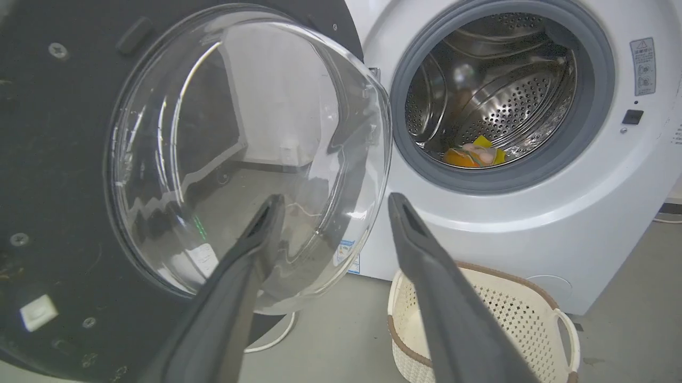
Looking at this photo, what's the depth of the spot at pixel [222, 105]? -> 0.207 meters
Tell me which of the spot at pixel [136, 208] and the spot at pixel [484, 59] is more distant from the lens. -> the spot at pixel [484, 59]
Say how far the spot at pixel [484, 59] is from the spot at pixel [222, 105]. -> 0.760 meters
